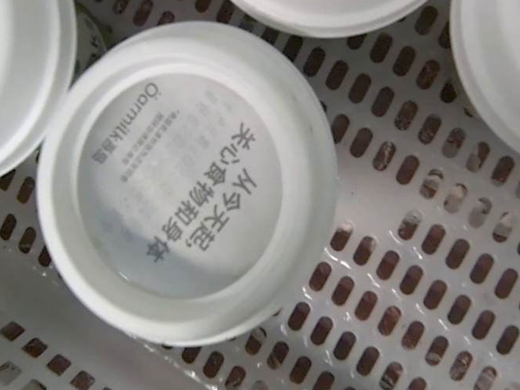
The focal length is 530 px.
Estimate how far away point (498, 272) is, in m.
0.186
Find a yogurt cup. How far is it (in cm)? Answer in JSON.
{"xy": [185, 164], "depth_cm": 12.8}
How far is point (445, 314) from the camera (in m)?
0.188
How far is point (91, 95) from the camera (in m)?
0.123
